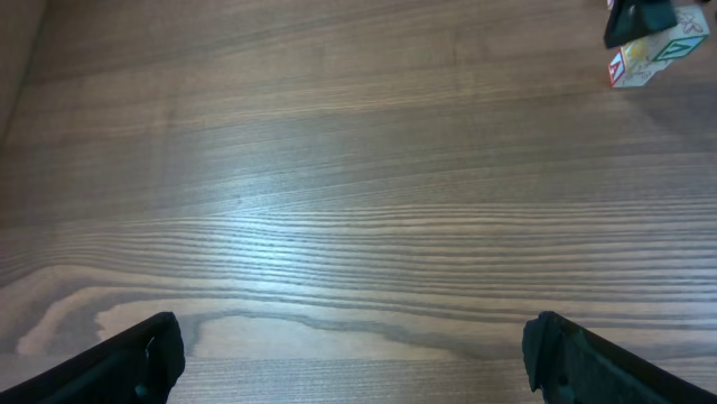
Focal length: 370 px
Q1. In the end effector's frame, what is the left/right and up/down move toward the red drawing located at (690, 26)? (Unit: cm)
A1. Go 27.7 centimeters to the right and 7.2 centimeters up.

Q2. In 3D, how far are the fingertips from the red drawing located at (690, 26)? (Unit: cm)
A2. 39.1 centimeters from the fingertips.

